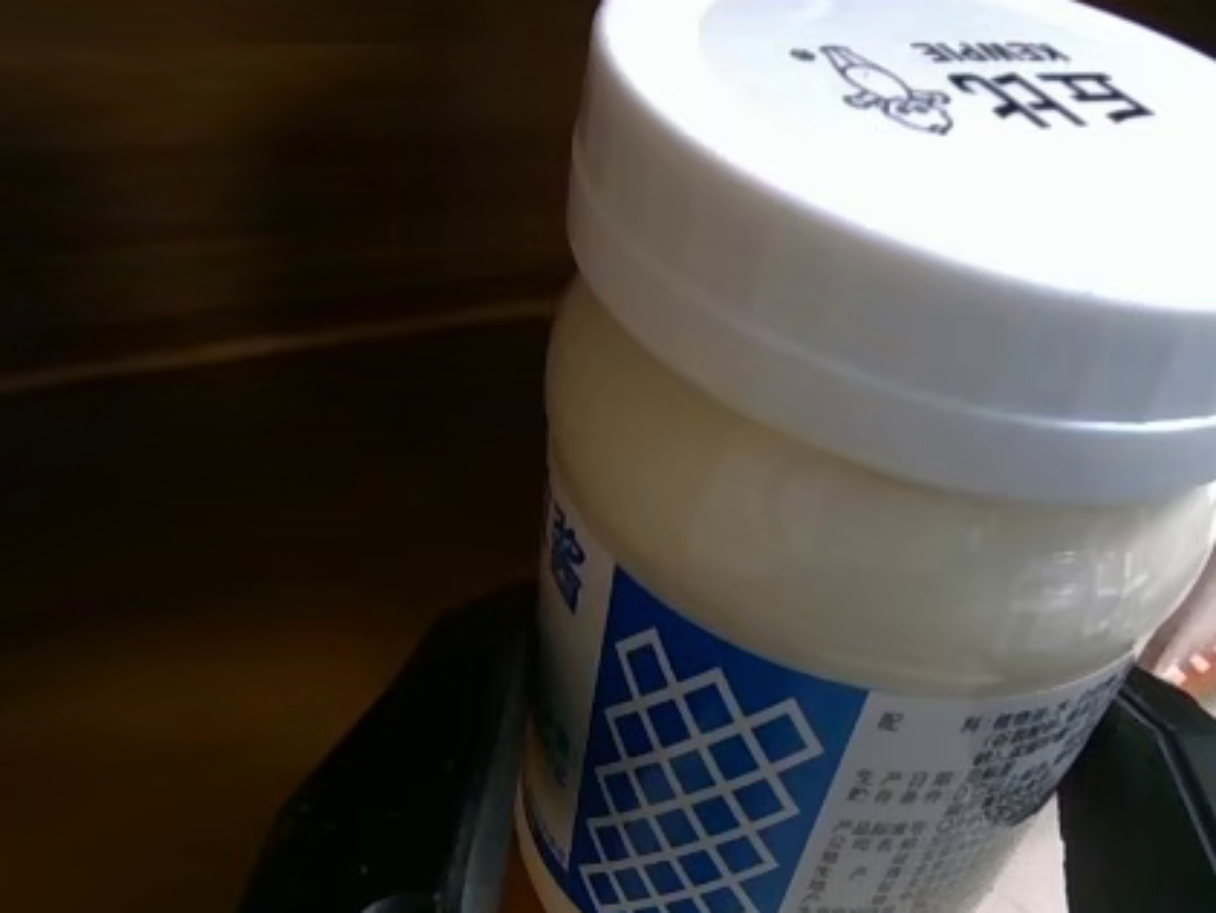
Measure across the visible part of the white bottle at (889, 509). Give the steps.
True size ≈ 4.4 cm
Edge pixels: (558, 330), (1140, 645)
Apparent size = √((1140 - 558)² + (645 - 330)²) = 662 px
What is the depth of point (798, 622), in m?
0.07
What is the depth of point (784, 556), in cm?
6.8
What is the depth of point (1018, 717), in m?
0.08
